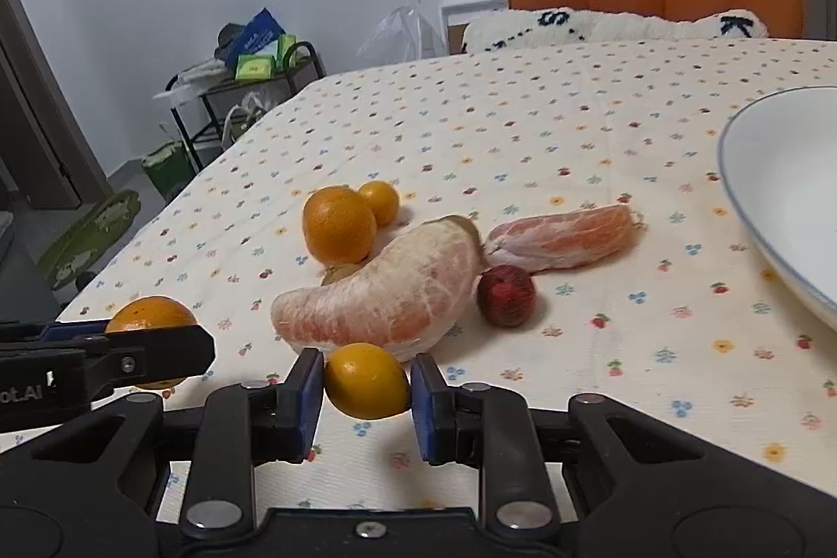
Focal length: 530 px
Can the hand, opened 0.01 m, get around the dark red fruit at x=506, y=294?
no
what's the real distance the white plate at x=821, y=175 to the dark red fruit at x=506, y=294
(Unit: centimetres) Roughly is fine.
19 cm
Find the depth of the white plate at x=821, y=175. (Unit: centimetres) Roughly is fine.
20 cm
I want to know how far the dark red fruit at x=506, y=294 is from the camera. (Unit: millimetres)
203 mm
